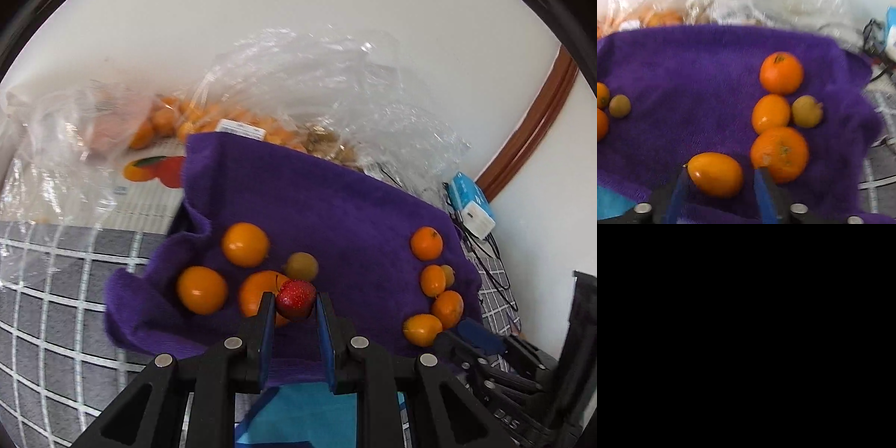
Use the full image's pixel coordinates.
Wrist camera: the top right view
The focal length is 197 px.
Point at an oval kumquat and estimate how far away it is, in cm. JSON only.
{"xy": [716, 173], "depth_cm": 12.4}
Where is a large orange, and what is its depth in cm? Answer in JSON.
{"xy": [781, 153], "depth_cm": 12.1}
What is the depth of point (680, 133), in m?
0.179
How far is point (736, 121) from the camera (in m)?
0.178
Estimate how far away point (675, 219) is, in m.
0.080
